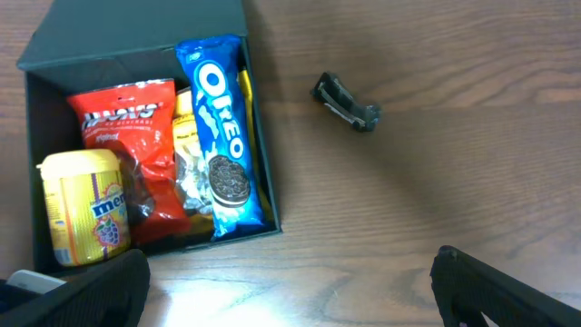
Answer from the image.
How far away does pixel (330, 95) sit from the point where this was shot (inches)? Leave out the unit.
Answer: 13.1
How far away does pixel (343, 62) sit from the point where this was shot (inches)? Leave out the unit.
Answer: 14.1
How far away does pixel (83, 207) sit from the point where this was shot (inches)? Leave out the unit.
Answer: 9.1
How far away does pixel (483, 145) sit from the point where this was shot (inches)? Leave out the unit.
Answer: 13.8
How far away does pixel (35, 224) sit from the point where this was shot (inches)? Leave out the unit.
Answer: 9.3
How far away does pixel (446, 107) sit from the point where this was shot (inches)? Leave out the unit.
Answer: 14.0
